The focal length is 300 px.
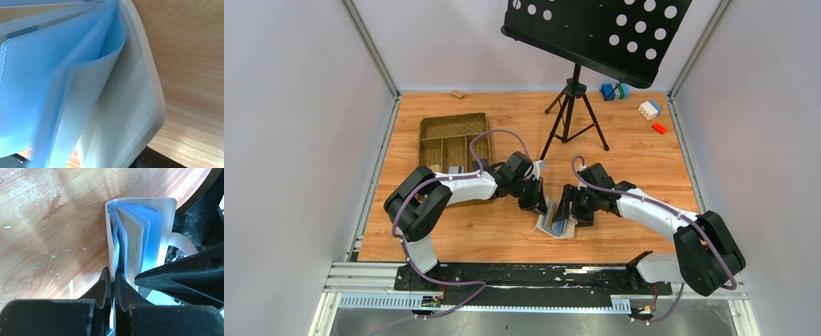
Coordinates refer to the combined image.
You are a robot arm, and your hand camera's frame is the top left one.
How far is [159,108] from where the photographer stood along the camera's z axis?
0.318 ft

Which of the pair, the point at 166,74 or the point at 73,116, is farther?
the point at 166,74

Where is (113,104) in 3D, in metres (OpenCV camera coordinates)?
(0.000, 0.008, 0.123)

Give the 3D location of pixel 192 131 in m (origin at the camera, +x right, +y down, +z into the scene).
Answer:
(0.038, 0.023, 0.154)

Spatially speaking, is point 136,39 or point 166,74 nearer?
point 136,39

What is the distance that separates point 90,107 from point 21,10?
4.7cm

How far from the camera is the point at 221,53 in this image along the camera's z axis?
0.124 m

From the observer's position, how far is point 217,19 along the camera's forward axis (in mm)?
118

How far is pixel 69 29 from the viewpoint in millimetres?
109

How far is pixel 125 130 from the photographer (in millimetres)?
110

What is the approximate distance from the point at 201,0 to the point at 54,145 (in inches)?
3.15

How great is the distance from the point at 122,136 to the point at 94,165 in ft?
0.103

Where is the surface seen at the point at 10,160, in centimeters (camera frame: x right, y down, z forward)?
(-9.8, 7.5, 28.1)

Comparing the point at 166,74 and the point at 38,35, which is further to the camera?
the point at 166,74

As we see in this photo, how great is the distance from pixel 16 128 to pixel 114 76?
0.049 meters

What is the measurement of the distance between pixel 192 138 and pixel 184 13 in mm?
65

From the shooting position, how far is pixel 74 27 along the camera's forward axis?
110 mm

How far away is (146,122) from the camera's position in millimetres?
100

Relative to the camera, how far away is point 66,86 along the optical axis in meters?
0.110

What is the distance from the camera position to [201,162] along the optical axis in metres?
0.164

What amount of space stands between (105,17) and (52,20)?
24mm
